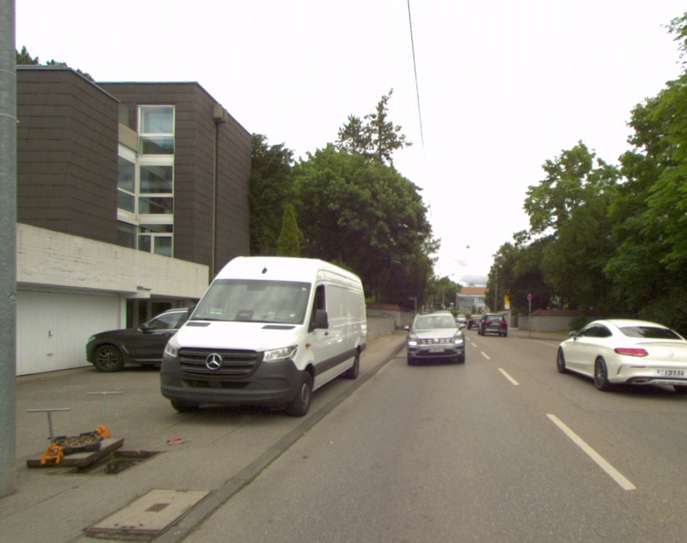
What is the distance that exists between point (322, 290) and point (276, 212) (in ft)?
63.2

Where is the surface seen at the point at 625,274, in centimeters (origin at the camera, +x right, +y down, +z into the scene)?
(1408, 7, 2146)

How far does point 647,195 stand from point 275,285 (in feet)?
66.2

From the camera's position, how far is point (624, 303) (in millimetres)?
28561

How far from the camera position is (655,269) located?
72.8 ft

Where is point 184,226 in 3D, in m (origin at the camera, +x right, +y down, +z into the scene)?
(-5.93, -1.67, 20.40)

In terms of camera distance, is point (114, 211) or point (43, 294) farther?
point (114, 211)

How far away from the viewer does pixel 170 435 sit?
6795 mm

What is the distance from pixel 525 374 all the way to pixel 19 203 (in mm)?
16123

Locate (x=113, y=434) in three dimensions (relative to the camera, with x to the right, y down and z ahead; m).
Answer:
(-3.03, 2.24, 6.96)

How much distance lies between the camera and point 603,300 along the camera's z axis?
2936cm

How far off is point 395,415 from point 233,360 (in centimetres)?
284

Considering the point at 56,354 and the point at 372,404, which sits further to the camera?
the point at 56,354

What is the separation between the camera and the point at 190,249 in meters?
20.4

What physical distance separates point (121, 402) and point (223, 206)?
14.5 metres

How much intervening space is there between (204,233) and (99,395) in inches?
451

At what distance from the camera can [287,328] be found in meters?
7.41

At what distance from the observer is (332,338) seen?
29.1 ft

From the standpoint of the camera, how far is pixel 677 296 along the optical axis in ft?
75.1

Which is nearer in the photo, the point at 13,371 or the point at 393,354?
the point at 13,371

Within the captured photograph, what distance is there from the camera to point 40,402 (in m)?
9.51

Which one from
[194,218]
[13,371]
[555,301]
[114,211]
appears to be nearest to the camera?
[13,371]

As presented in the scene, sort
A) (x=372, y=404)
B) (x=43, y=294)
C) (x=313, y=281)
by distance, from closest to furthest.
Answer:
(x=313, y=281), (x=372, y=404), (x=43, y=294)
